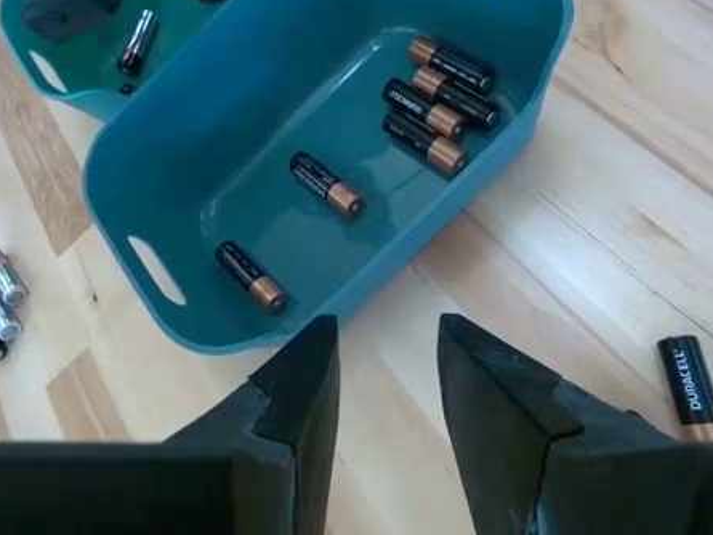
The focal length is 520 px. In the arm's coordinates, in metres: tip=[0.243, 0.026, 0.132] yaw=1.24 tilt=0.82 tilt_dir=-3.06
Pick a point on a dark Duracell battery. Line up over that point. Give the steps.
Dark Duracell battery: pixel (308, 168)
Spot straight below the gripper: (484, 403)
Error right in the picture: about -0.077 m
Error up in the picture: about 0.124 m
Picture right, in the arm's axes = (cos(yaw), sin(yaw)) = (cos(1.24), sin(1.24)) = (0.325, 0.946)
Picture up, in the arm's axes = (-sin(yaw), cos(yaw)) = (-0.946, 0.325)
Move = error right * picture right + error up * picture up = -0.077 * (0.325, 0.946) + 0.124 * (-0.946, 0.325) = (-0.142, -0.033) m
Goal = tip + move = (0.243, 0.026) + (-0.142, -0.033) = (0.101, -0.007) m
Length of the move = sqrt((-0.142)^2 + (-0.033)^2) = 0.146 m
Lined up to begin with (within 0.02 m)? 0.146 >= 0.02, so no
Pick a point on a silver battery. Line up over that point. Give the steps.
Silver battery: pixel (5, 324)
Spot straight below the gripper: (484, 403)
Error right in the picture: about -0.292 m
Error up in the picture: about 0.057 m
Picture right, in the arm's axes = (cos(yaw), sin(yaw)) = (cos(1.24), sin(1.24)) = (0.325, 0.946)
Picture up, in the arm's axes = (-sin(yaw), cos(yaw)) = (-0.946, 0.325)
Move = error right * picture right + error up * picture up = -0.292 * (0.325, 0.946) + 0.057 * (-0.946, 0.325) = (-0.149, -0.258) m
Goal = tip + move = (0.243, 0.026) + (-0.149, -0.258) = (0.094, -0.232) m
Length of the move = sqrt((-0.149)^2 + (-0.258)^2) = 0.298 m
Lined up to begin with (within 0.02 m)? 0.298 >= 0.02, so no
